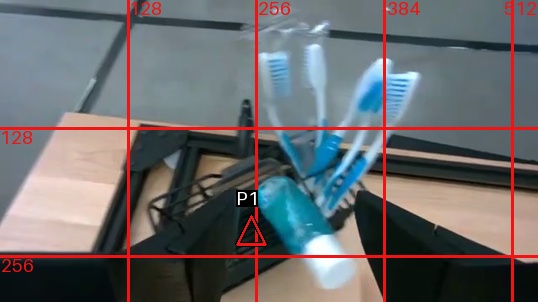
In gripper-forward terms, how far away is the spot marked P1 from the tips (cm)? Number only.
12.7
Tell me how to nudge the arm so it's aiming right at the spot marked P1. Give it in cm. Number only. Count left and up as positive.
[+3.0, -10.6]
